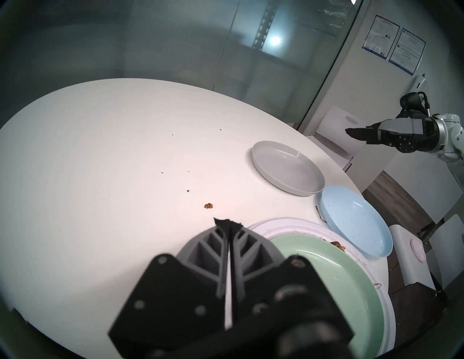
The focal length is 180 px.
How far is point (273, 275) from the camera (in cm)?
6.8
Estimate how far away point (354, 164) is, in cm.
166.7
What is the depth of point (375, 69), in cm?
128.9
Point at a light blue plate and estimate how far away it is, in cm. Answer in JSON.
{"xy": [348, 215], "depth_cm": 35.8}
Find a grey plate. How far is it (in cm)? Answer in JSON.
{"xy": [284, 166], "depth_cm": 42.9}
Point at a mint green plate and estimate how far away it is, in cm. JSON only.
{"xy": [352, 289], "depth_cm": 21.7}
